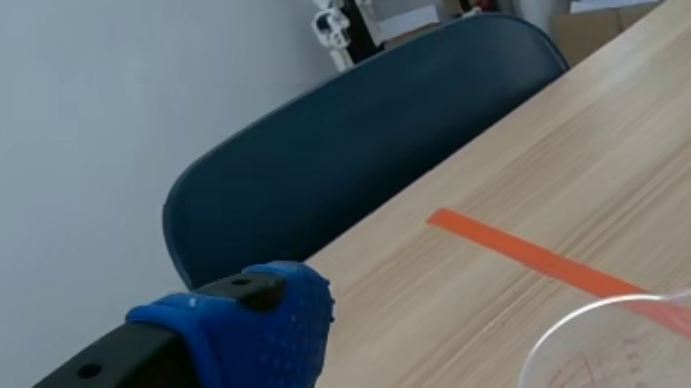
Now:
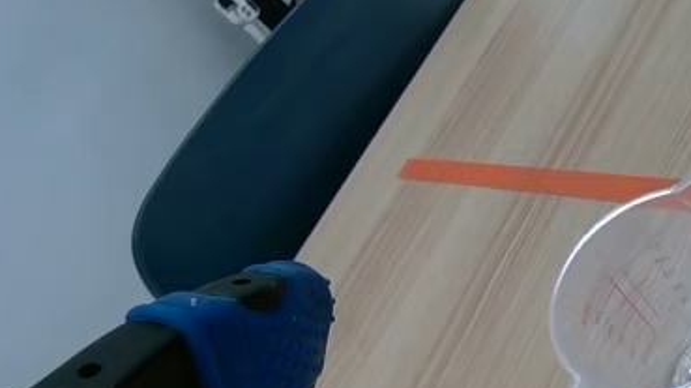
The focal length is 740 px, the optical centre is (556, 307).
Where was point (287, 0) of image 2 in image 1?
[377, 42]
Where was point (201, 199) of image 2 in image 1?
[245, 180]
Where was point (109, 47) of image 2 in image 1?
[205, 26]
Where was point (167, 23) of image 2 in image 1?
[264, 24]
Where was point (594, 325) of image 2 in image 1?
out of view
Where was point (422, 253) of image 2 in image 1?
[425, 291]
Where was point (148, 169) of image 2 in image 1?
[196, 142]
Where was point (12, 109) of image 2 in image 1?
[99, 48]
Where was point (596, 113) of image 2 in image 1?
[618, 223]
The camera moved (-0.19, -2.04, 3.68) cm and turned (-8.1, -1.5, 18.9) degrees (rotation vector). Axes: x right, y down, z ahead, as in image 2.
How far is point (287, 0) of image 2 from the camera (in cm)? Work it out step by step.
Match in image 1: (377, 42)
Lens distortion: small
Corrected for the turn = (377, 42) rotated by (8.1, 1.5, -18.9) degrees = (290, -4)
Parallax in y = -4 − 0 = -4 px, too small to triangulate
Estimated depth ≈ 180.2 cm
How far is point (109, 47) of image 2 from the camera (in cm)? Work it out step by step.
Match in image 1: (205, 26)
Lens distortion: small
Corrected for the turn = (205, 26) rotated by (8.1, 1.5, -18.9) degrees = (118, 41)
Parallax in x = 118 − 109 = 9 px, too small to triangulate
Estimated depth ≈ 136.6 cm
